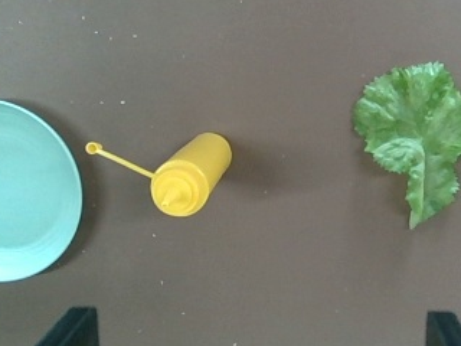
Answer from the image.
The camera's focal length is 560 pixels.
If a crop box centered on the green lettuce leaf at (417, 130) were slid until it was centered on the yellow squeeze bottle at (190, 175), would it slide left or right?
left
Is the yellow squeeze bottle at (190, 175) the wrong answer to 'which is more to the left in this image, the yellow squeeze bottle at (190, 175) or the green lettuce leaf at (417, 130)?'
no
